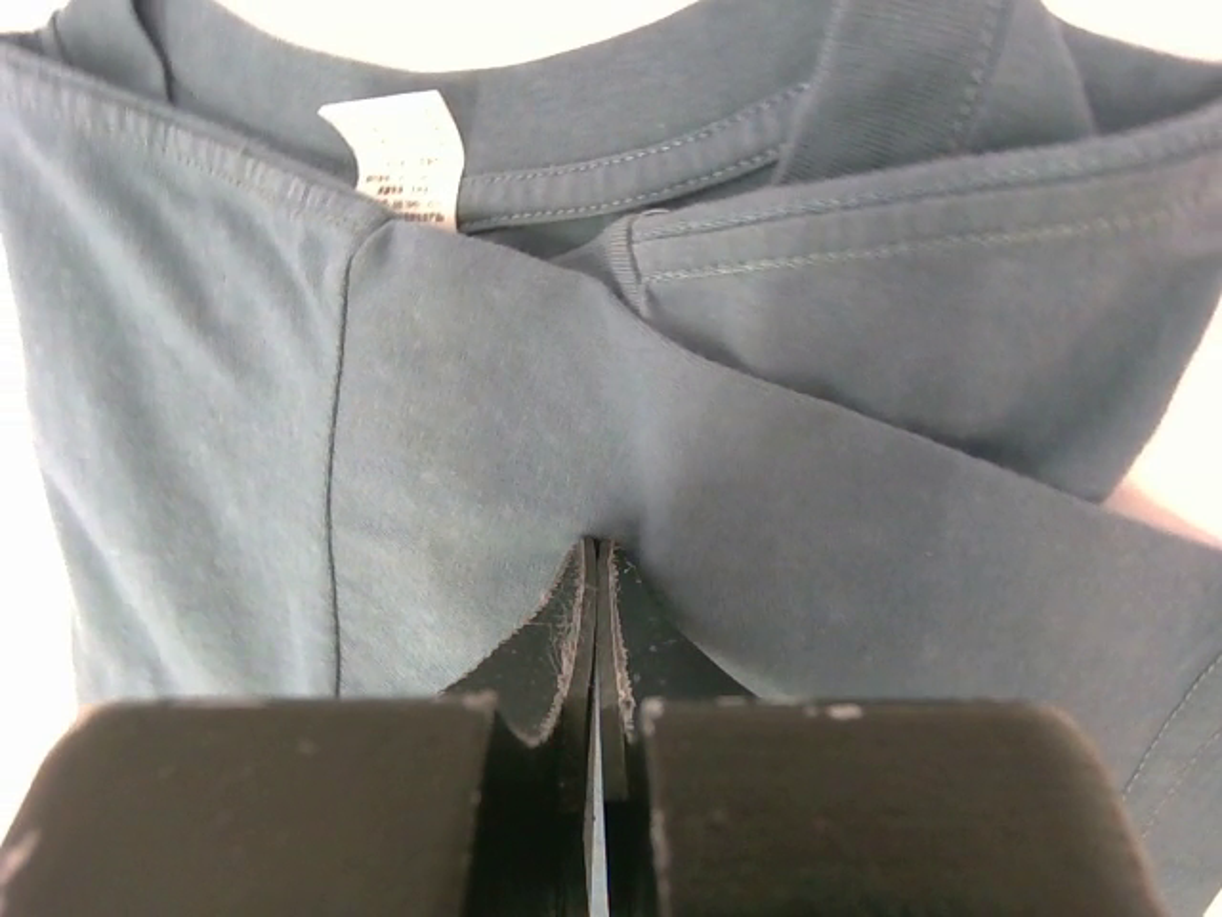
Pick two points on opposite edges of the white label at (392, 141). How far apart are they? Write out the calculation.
True span ~ 2.5 cm
Endpoints: (387, 96), (402, 215)
Span in the image = sqrt((402 - 387)**2 + (215 - 96)**2) = 120 px
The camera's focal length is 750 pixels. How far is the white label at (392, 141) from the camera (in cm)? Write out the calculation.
Distance from the camera = focal length * true span / span in the image = 750 * 2.5 / 120 = 15.6 cm
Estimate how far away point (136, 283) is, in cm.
17.1
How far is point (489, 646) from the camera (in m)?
0.155
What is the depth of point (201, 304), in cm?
16.7
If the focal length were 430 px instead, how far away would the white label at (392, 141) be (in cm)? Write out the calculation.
Distance from the camera = focal length * true span / span in the image = 430 * 2.5 / 120 = 9.0 cm
